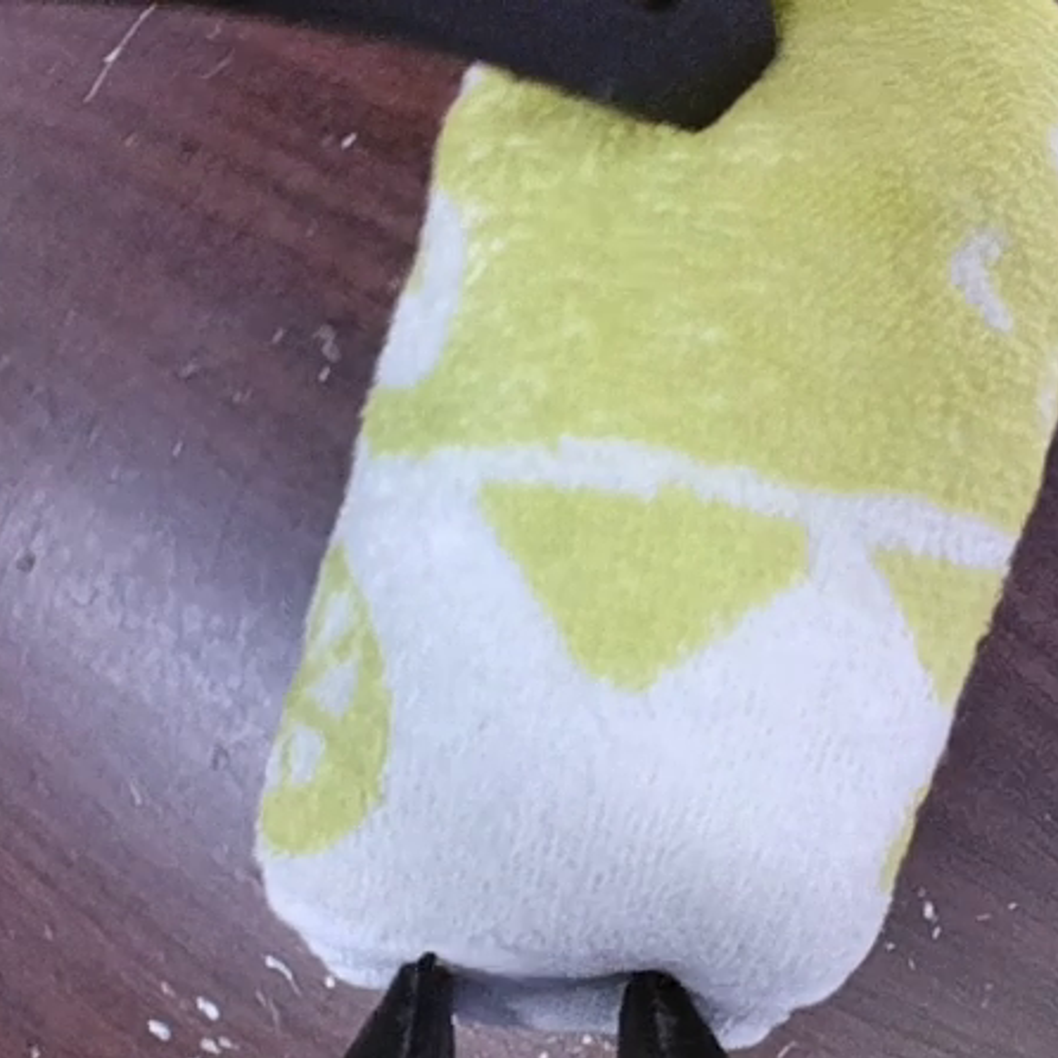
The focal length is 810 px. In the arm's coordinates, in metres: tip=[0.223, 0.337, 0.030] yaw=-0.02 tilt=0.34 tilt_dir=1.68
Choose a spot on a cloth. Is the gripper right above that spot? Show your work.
Cloth: at (717, 392)
Where the gripper would land: (534, 995)
Offset right in the picture ≈ 0.017 m
Offset up in the picture ≈ 0.070 m
Picture right, in the arm's axes = (cos(yaw), sin(yaw)) = (cos(-0.02), sin(-0.02)) = (1.000, -0.020)
Picture up, in the arm's axes = (-sin(yaw), cos(yaw)) = (0.020, 1.000)
Move = offset right × picture right + offset up × picture up = 0.017 × (1.000, -0.020) + 0.070 × (0.020, 1.000) = (0.018, 0.070) m
New position = tip + move = (0.223, 0.337) + (0.018, 0.070) = (0.241, 0.407) m
Distance to move = √(0.018² + 0.070²) = 0.072 m
Lined up (within 0.02 m)? 0.072 ≥ 0.02, so no
